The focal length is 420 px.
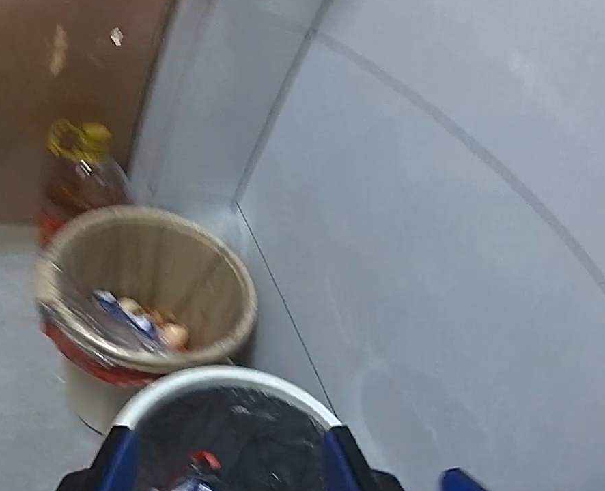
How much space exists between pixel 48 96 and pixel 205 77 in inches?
11.54

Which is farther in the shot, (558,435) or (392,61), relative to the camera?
(392,61)

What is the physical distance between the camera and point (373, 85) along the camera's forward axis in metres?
0.42

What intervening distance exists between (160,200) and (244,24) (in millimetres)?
296

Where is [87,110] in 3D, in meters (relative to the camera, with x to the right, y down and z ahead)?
(-0.349, -0.246, 0.625)

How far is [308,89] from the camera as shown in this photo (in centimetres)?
52.7

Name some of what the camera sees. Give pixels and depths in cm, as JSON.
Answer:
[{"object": "oil bottle", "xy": [85, 179], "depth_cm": 60.6}, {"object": "white bin", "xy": [154, 404], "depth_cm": 35.2}, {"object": "tan bin", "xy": [216, 280], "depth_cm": 60.8}]

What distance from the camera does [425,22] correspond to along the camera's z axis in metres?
0.36

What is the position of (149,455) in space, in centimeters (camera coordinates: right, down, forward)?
(-15.3, 21.1, 36.6)

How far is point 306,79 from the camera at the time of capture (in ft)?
1.75

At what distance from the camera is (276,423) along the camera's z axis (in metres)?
0.42

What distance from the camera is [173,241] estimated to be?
0.62 metres

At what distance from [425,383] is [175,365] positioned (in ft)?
0.84

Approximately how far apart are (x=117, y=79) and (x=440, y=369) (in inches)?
24.87

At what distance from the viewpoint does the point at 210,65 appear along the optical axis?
50.3 cm

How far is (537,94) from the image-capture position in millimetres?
269

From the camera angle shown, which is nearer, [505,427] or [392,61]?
[505,427]

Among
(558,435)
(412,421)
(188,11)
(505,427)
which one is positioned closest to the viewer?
(558,435)
